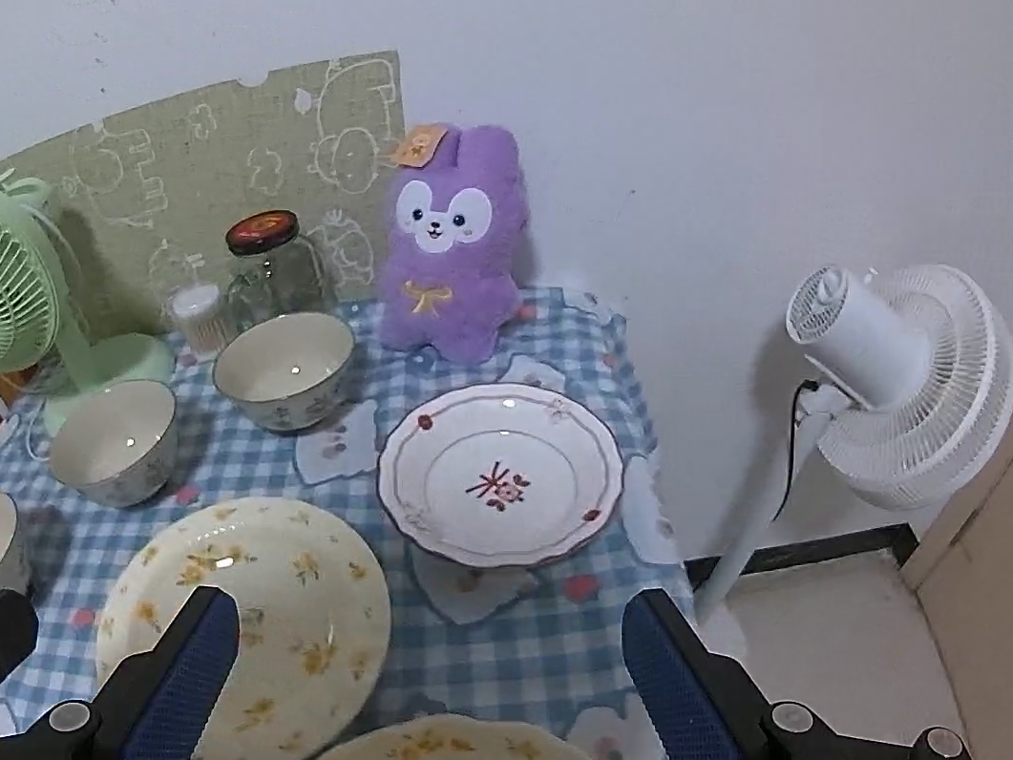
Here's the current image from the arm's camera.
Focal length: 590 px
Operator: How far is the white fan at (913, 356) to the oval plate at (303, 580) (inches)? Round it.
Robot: Approximately 24 inches.
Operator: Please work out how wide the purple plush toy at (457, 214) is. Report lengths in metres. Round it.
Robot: 0.12 metres
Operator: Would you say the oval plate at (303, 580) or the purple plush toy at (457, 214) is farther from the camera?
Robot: The farther one is the purple plush toy.
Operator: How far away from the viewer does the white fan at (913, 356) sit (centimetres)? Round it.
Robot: 45 centimetres.
